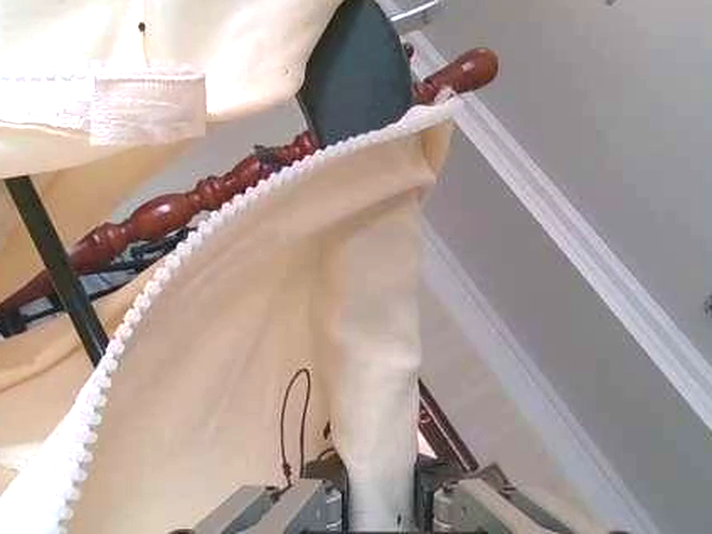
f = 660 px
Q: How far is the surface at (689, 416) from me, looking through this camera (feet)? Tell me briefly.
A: It's about 8.8 feet away.
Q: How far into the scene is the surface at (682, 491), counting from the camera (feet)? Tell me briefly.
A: Its depth is about 9.6 feet.
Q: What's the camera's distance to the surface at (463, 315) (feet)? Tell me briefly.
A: 12.7 feet or so.
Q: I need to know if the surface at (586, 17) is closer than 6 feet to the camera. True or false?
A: false
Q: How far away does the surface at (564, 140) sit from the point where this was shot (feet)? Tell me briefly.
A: Around 9.4 feet.
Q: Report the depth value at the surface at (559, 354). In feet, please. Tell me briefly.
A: Its depth is about 11.1 feet.
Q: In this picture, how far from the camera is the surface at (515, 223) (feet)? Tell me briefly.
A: Looks like 10.6 feet.
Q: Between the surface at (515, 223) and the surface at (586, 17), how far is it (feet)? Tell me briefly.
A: They're about 3.4 feet apart.
